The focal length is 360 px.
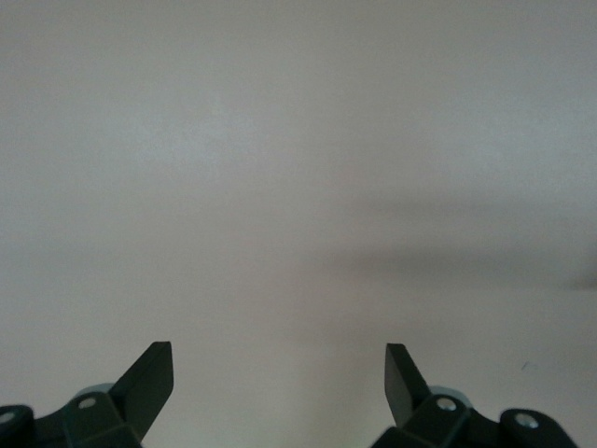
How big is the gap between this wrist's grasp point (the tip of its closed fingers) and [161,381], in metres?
0.050

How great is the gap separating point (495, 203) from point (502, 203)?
1.1 centimetres

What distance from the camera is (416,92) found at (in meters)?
0.559

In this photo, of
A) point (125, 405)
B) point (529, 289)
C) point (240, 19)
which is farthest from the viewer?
point (529, 289)

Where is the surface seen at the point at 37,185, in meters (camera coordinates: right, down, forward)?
(-0.441, -0.071, 0.599)

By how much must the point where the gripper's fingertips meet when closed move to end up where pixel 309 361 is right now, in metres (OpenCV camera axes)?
(0.024, 0.174, 0.475)

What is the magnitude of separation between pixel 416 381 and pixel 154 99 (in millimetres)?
586

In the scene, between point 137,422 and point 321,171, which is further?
point 321,171

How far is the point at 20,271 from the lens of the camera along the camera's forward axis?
0.625 metres

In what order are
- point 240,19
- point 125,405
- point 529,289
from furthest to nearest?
point 529,289 → point 240,19 → point 125,405

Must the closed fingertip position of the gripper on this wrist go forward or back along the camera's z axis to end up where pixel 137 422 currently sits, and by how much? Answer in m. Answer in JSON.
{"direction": "back", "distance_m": 0.042}

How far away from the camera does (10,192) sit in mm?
602

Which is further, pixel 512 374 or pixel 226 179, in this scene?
pixel 512 374

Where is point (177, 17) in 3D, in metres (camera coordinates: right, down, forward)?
(-0.190, -0.323, 0.550)

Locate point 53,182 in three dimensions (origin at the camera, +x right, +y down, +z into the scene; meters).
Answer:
(-0.413, -0.076, 0.597)

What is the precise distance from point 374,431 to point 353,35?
67.7cm

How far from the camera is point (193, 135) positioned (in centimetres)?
57.8

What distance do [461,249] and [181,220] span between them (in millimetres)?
468

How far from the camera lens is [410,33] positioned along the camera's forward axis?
545 millimetres

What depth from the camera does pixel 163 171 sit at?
58.9 cm

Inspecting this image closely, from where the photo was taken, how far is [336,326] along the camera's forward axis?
0.626 m

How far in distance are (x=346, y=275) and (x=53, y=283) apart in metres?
0.510

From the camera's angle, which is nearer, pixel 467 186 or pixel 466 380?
pixel 467 186

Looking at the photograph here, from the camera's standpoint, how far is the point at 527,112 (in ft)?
1.834

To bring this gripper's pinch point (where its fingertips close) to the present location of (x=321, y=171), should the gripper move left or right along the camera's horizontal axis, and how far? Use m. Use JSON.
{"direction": "right", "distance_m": 0.042}

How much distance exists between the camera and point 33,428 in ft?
0.340

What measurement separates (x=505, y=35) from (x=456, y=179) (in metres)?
0.225
